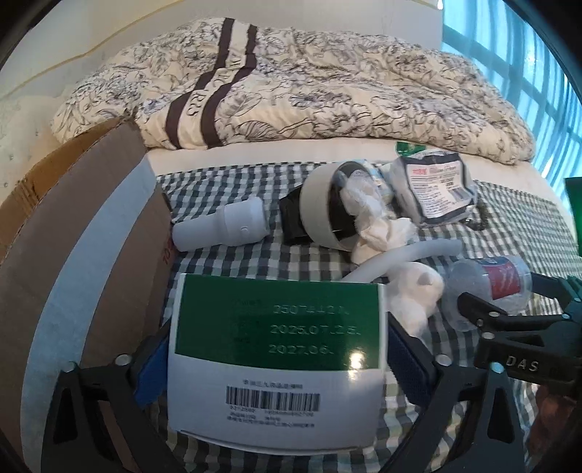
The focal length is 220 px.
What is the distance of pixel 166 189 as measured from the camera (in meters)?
0.297

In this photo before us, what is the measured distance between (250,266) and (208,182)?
0.524ft

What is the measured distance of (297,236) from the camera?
0.207 meters

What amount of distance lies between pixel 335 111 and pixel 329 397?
1.325 feet

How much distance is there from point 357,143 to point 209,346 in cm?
39.2

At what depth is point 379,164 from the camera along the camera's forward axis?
0.297 m

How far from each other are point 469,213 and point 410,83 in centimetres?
44.5

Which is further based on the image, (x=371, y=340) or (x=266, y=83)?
(x=266, y=83)

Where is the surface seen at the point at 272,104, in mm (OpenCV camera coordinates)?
(-18, -264, 346)

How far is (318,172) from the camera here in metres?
0.178

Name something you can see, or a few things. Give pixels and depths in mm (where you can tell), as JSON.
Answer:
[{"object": "medicine box", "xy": [275, 349], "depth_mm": 78}, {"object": "cardboard carton", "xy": [83, 255]}]

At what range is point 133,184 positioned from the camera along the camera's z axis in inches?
5.15

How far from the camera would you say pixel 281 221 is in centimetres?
21.6

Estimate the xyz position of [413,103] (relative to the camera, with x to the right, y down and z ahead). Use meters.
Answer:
(0.259, -0.287, 0.313)

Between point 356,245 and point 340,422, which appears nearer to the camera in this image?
point 340,422

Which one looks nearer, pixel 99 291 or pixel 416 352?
pixel 416 352

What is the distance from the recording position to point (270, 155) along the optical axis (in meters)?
0.344

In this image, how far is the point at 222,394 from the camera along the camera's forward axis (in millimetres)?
71
